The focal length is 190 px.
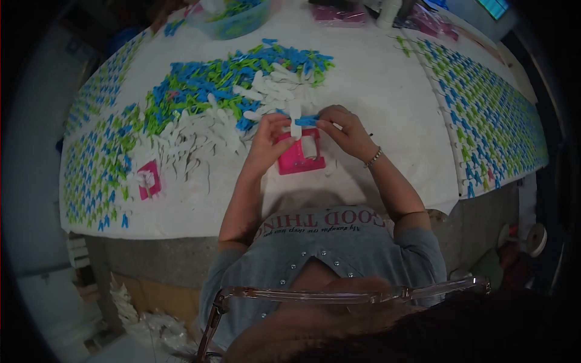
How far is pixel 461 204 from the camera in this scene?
3.388 feet

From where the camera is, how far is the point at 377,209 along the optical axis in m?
0.441

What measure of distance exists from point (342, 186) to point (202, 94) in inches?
18.68

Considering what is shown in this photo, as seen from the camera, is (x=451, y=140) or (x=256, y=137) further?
(x=451, y=140)

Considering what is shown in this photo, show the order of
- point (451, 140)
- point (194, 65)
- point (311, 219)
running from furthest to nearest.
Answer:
1. point (194, 65)
2. point (451, 140)
3. point (311, 219)

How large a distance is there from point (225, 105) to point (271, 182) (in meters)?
0.238

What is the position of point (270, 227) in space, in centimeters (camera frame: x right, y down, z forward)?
(-2.8, 6.9, 31.1)

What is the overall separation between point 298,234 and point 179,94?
0.548m

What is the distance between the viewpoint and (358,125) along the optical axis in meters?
0.310

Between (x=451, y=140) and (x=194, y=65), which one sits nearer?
(x=451, y=140)

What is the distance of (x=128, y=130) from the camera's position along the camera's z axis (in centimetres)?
53.4

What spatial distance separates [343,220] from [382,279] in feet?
0.406

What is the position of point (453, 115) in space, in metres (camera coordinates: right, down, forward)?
(0.561, -0.238, 0.398)

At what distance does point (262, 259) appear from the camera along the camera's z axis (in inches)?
10.13

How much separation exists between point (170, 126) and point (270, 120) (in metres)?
0.346

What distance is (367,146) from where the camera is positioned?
314 mm

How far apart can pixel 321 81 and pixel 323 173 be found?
27.1cm

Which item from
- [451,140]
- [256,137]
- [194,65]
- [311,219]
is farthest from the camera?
[194,65]

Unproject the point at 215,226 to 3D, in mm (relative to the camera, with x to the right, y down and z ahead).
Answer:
(-194, 111, 479)

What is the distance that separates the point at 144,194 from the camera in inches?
19.09

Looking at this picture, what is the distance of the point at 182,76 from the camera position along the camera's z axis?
18.05 inches

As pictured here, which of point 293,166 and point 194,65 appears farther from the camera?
point 194,65

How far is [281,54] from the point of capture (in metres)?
0.456
